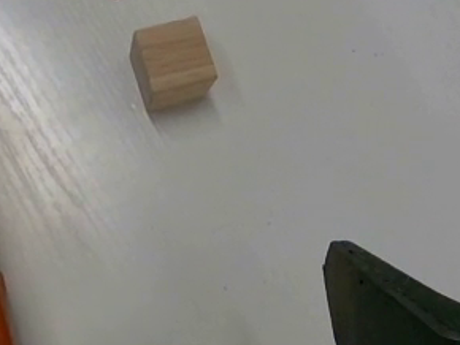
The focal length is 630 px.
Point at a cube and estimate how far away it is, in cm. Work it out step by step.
Pixel: (172, 59)
Endpoints: (161, 26), (184, 102)
Apparent size = √((184 - 161)² + (102 - 26)²) = 79 px
Real size ≈ 3.5 cm
Distance from the camera = focal length · real size / apparent size = 630 · 3.5 / 79 = 27.9 cm
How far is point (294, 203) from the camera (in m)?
0.291
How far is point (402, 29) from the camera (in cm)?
31.4
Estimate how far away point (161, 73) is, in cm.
26.3
